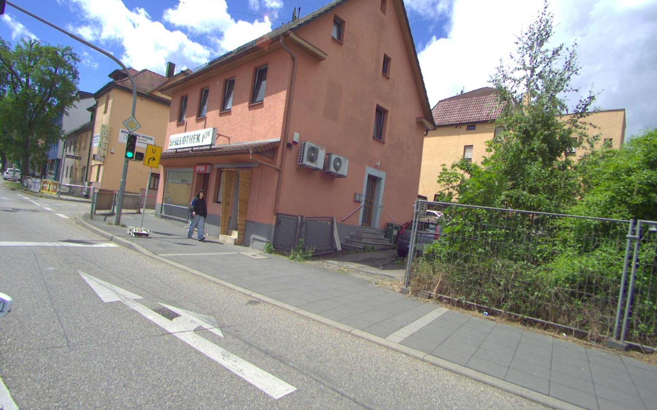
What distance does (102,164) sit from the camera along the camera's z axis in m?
25.3

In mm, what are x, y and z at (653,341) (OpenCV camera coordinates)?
(4899, 1859, 5120)

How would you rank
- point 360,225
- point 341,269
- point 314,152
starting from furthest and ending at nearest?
point 360,225, point 314,152, point 341,269

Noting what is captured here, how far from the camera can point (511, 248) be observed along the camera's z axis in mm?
7688

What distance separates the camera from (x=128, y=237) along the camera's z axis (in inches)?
375

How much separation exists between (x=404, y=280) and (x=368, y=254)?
375 cm

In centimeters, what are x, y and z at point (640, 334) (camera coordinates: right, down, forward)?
(470, 176, 512)

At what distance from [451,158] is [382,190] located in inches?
844

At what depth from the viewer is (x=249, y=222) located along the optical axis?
1139 cm

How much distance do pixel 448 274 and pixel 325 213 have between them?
20.2ft

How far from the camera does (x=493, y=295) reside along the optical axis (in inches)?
290

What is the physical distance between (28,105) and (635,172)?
134 feet

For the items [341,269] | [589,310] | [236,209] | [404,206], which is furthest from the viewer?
[404,206]

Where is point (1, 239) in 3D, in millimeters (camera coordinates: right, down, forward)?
(-7368, 550, 7563)

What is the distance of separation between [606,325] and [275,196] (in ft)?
27.5

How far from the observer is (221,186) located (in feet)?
43.5

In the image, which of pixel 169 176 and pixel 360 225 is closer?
pixel 360 225

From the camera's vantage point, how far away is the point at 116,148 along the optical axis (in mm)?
25632

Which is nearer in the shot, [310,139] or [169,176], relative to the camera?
[310,139]

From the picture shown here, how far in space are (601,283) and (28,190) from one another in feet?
110

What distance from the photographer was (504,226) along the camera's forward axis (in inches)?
325

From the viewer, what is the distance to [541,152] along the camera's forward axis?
7820 millimetres

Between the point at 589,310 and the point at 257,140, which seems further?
the point at 257,140
